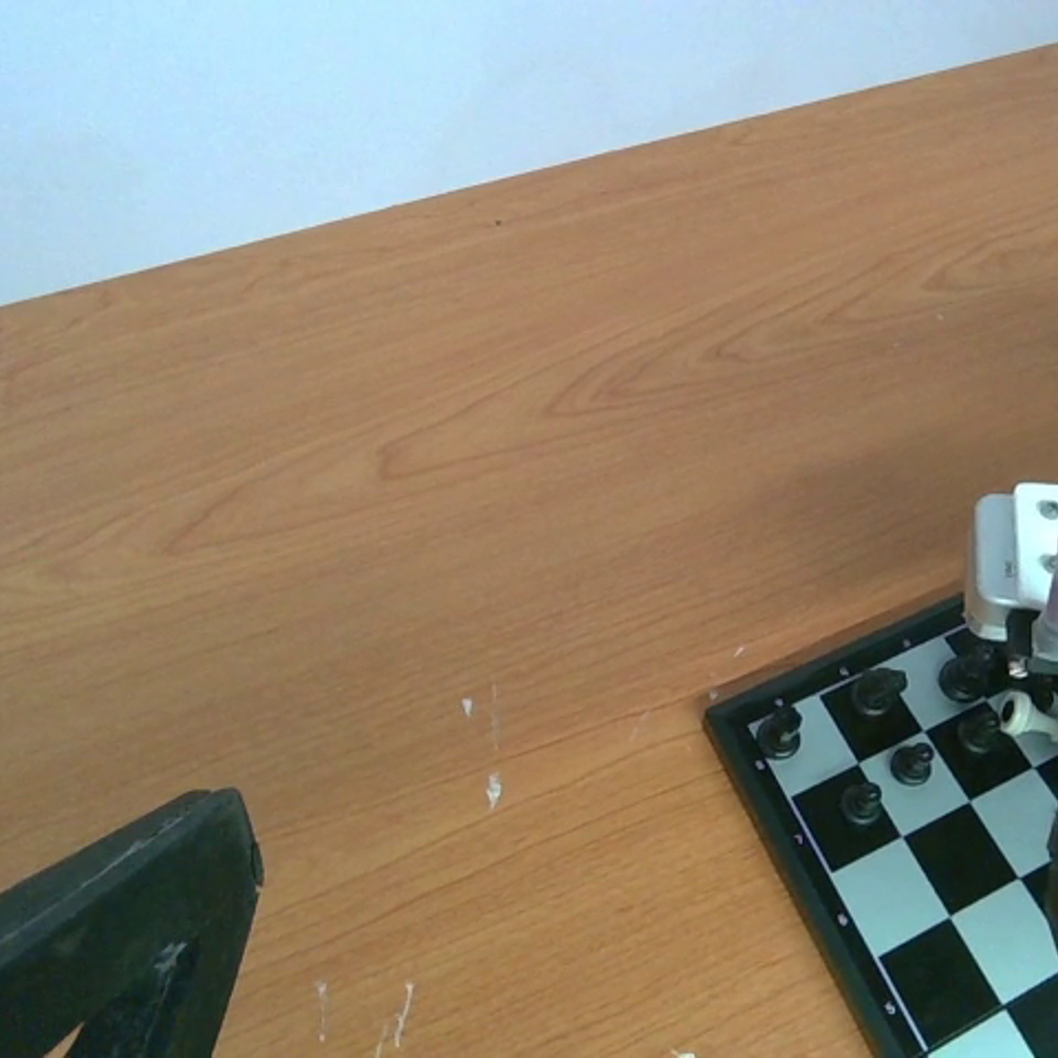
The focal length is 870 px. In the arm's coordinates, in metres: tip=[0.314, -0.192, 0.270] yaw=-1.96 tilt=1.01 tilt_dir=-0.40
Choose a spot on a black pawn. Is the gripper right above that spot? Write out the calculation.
Black pawn: at (909, 761)
Going straight down, the gripper lands at: (636, 1016)
Error right in the image ≈ 0.107 m
Error up in the image ≈ 0.087 m
Image right, in the arm's axes = (cos(yaw), sin(yaw)) = (cos(-1.96), sin(-1.96)) = (-0.379, -0.925)
Image up, in the arm's axes = (-sin(yaw), cos(yaw)) = (0.925, -0.379)
Move = error right × image right + error up × image up = 0.107 × (-0.379, -0.925) + 0.087 × (0.925, -0.379) = (0.040, -0.132) m
New position = tip + move = (0.314, -0.192) + (0.040, -0.132) = (0.354, -0.324) m
Distance to move = √(0.040² + (-0.132)²) = 0.138 m
Lined up (within 0.02 m)? 0.138 ≥ 0.02, so no
